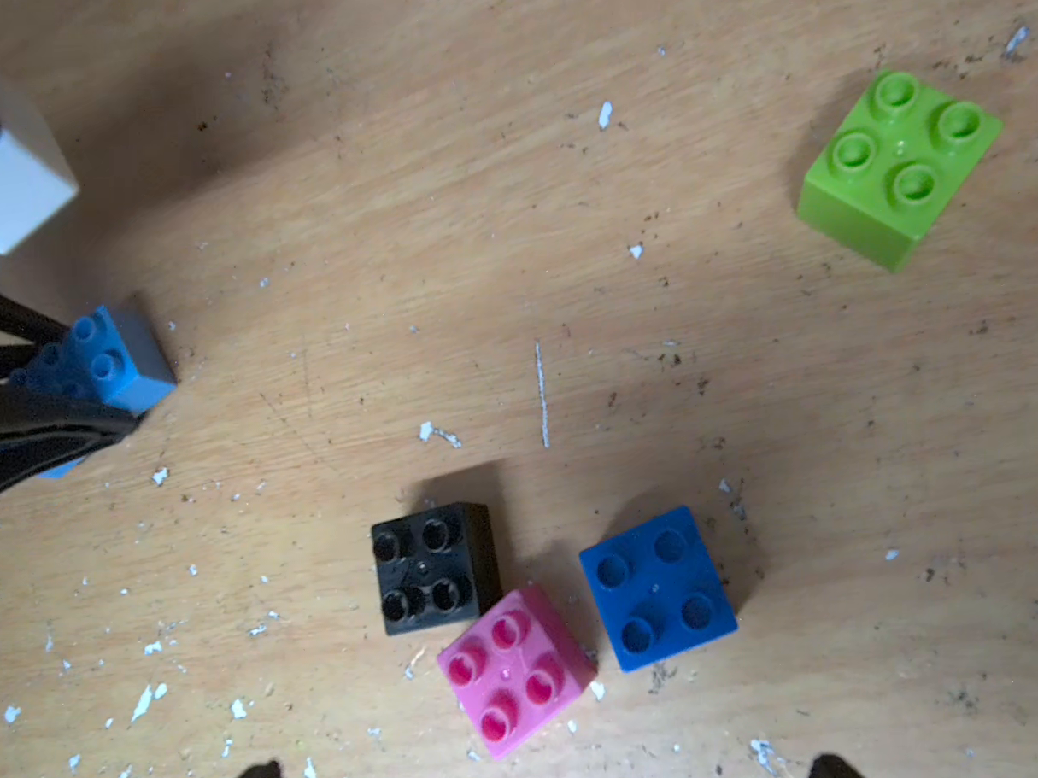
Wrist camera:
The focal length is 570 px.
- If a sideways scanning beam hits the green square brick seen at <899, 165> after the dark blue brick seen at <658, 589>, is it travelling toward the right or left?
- Right.
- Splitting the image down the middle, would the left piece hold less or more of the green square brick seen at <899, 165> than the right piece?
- Less.
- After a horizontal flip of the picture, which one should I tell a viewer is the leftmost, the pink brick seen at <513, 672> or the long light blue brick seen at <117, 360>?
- The pink brick.
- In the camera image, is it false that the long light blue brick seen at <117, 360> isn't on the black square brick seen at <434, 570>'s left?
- Yes.
